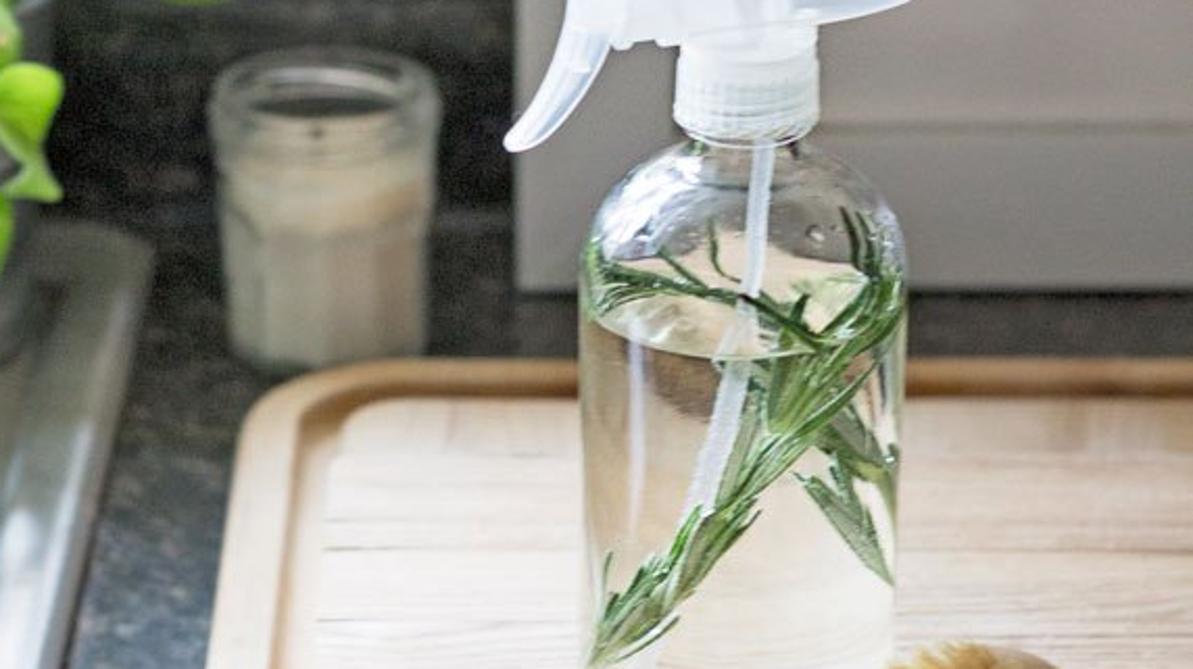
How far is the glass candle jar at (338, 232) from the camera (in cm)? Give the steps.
Endpoints: (324, 51), (324, 368)
True size ≈ 12.9 cm
Apparent size = 368 - 51 = 317 px
Focal length ≈ 2330 px
Depth = focal length × true size / apparent size = 2330 × 12.9 / 317 = 94.8 cm
